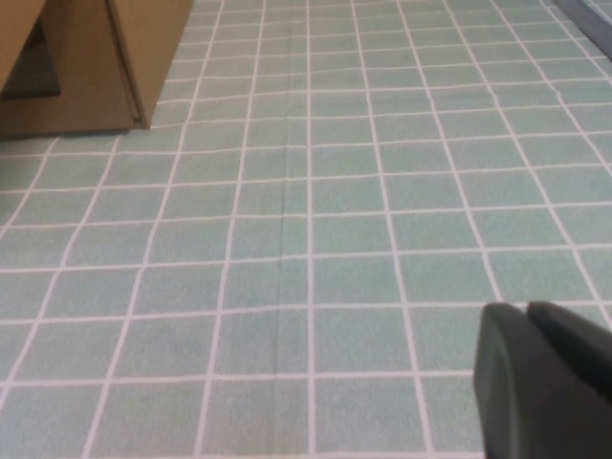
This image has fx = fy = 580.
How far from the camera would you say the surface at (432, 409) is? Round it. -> 24 centimetres
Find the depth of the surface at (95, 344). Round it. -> 29 centimetres
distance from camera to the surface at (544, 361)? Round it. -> 8 centimetres
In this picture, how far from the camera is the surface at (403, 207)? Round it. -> 35 centimetres
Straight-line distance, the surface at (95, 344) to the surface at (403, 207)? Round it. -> 19 centimetres
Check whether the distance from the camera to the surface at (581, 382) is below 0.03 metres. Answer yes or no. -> No
